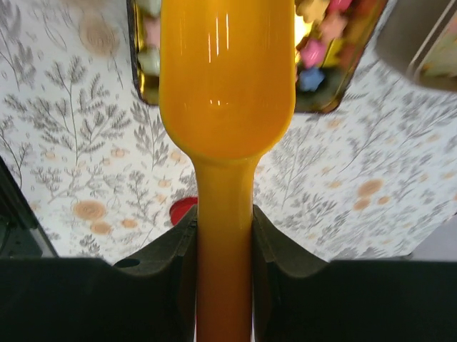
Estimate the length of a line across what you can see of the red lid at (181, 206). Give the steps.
Physical size ≈ 4.3 cm
Edge pixels: (170, 218), (192, 196)
Size in the image = √((192 − 170)² + (218 − 196)²) = 31 px
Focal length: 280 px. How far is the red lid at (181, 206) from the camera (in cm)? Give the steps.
Depth = focal length × physical size / size in the image = 280 × 4.3 / 31 = 38.8 cm
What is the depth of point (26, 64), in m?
0.225
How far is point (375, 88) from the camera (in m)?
0.303
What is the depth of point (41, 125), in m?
0.265
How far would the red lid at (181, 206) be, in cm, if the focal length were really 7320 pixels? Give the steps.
Depth = focal length × physical size / size in the image = 7320 × 4.3 / 31 = 1015.4 cm
